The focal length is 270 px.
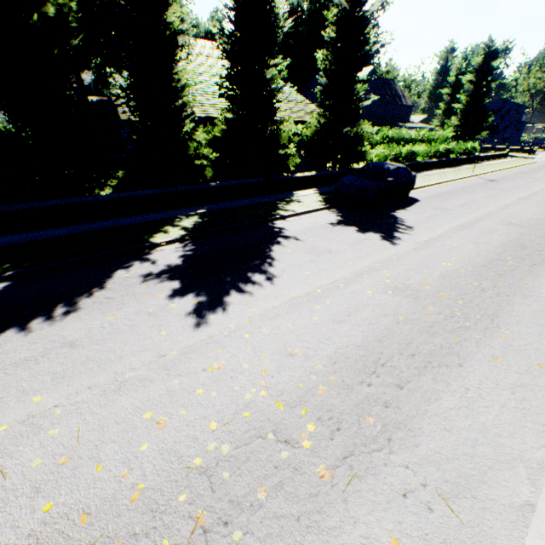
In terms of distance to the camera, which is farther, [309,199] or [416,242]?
[309,199]

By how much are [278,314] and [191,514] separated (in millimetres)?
3148

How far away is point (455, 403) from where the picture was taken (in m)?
3.60

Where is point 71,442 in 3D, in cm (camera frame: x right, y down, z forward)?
(-224, 189, 304)

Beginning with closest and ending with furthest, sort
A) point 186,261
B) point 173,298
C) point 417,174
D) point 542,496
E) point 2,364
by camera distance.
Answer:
1. point 542,496
2. point 2,364
3. point 173,298
4. point 186,261
5. point 417,174

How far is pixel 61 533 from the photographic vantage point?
2.37 metres

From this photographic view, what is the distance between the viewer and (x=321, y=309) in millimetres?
5348

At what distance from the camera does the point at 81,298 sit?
18.1 ft

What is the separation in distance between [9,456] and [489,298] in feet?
26.7

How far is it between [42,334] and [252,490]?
168 inches

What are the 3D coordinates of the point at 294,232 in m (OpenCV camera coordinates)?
(0.74, -1.37, 9.24)

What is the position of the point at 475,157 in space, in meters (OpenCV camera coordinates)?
(21.68, -12.23, 29.09)

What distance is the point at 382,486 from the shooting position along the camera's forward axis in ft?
8.99

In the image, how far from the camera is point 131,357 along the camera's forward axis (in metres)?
4.15

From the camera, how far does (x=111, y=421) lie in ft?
10.7

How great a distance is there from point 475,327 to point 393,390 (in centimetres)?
247

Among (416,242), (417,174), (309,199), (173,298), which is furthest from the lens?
(417,174)

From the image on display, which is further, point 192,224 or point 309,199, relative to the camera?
point 309,199

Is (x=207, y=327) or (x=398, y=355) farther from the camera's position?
(x=207, y=327)

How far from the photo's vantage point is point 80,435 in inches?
122

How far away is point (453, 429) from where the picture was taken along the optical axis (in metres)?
3.28

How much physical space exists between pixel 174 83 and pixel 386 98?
162 ft

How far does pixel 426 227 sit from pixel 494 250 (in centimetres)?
227
